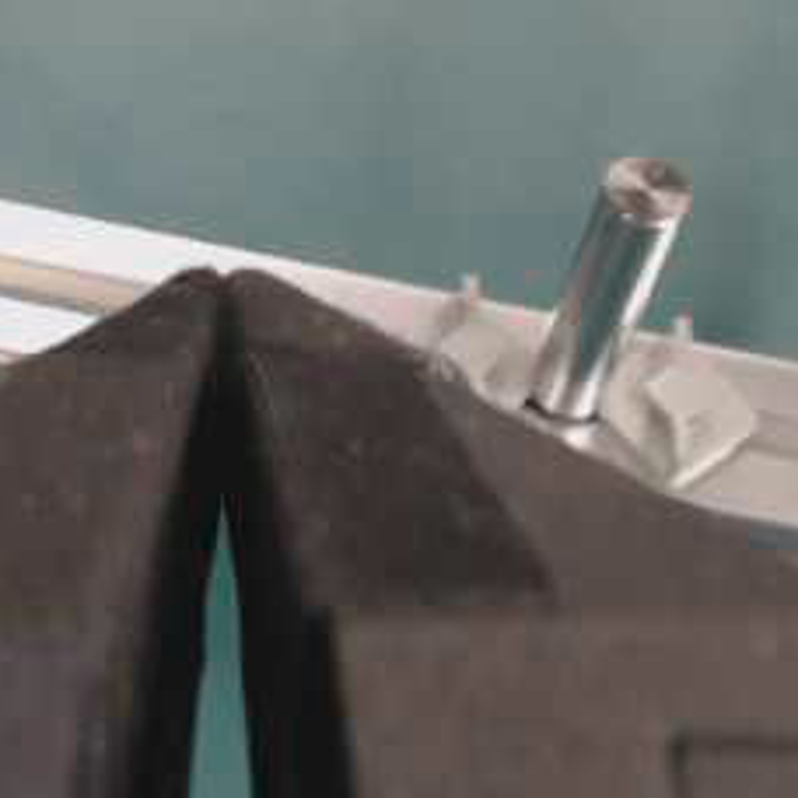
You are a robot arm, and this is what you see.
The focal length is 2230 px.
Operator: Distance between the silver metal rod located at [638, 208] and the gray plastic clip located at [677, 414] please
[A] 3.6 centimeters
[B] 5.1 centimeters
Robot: B
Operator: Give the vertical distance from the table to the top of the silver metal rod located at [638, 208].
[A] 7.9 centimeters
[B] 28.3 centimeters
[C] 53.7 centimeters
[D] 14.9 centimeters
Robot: A
